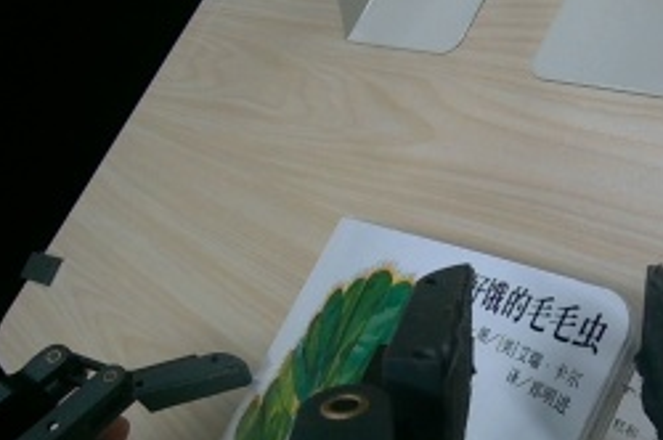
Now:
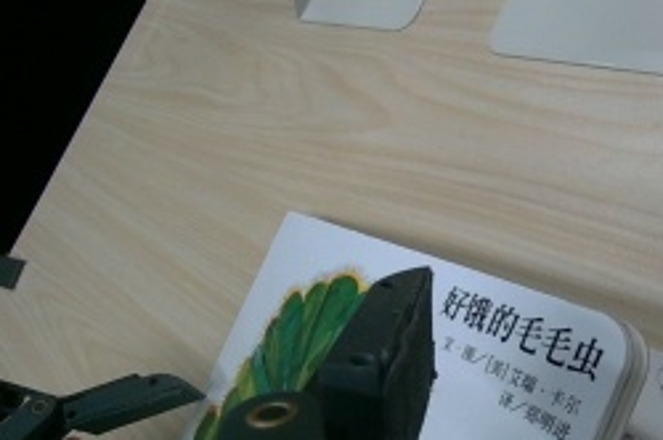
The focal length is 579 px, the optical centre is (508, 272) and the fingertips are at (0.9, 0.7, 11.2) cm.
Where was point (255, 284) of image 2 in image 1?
[306, 286]
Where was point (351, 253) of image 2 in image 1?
[391, 250]
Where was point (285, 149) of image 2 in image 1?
[330, 159]
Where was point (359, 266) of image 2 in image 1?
[395, 260]
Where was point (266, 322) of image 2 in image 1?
[311, 317]
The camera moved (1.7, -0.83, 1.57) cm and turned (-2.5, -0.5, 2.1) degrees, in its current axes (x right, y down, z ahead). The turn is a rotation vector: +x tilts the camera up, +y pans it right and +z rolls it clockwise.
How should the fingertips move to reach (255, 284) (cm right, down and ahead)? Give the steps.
Match in image 1: (306, 286)
Lens distortion: small
Corrected for the turn = (306, 286) rotated by (2.5, 0.5, -2.1) degrees = (312, 268)
Disparity in x = 312 - 255 = 57 px
Pixels from centre = 312 - 508 = -196 px
Depth = (focal length · move right - pixels from centre · move ahead) / disparity = (579 · 1.7 - (-196) · 1.57) / 57 = (984.3 - (-307.72)) / 57 = 1292.02 / 57 = 22.7 cm
Right of the camera = (x - centre x) · depth / focal length = (255 - 508) · 22.7 / 579 = -9.9 cm
Down from the camera = (y - centre y) · depth / focal length = (284 - 272) · 22.7 / 579 = 0.5 cm
Offset = (right, down, depth) - fingertips = (-9.9, 0.5, 22.7) - (0.9, 0.7, 11.2) = (-10.8, -0.2, 11.5) cm
Between the fingers? no
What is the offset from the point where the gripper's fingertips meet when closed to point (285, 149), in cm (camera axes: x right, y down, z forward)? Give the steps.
Match in image 1: (330, 159)
Lens distortion: small
Corrected for the turn = (330, 159) rotated by (2.5, 0.5, -2.1) degrees = (329, 139)
Disparity in x = 329 - 285 = 44 px
Pixels from centre = 329 - 508 = -179 px
Depth = (focal length · move right - pixels from centre · move ahead) / disparity = (579 · 1.7 - (-179) · 1.57) / 44 = (984.3 - (-281.03)) / 44 = 1265.33 / 44 = 28.8 cm
Right of the camera = (x - centre x) · depth / focal length = (285 - 508) · 28.8 / 579 = -11.1 cm
Down from the camera = (y - centre y) · depth / focal length = (149 - 272) · 28.8 / 579 = -6.1 cm
Offset = (right, down, depth) - fingertips = (-11.1, -6.1, 28.8) - (0.9, 0.7, 11.2) = (-12.0, -6.8, 17.6) cm
Between the fingers? no
